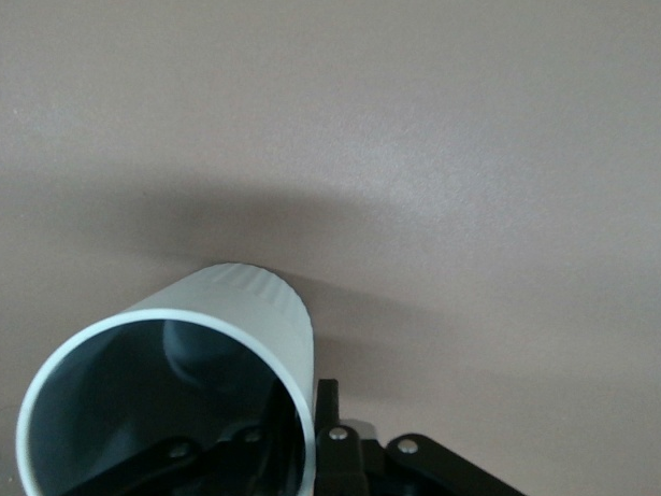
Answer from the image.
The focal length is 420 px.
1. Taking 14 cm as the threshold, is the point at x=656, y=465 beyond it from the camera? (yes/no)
yes
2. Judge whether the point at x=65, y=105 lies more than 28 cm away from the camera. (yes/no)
no
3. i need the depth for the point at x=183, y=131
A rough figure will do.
19 cm
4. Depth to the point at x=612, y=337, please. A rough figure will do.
20 cm
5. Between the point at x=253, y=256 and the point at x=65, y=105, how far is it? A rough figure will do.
11 cm
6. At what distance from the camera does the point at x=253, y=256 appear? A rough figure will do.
20 cm
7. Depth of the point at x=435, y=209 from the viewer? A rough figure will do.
20 cm
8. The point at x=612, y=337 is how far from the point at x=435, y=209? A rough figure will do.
11 cm
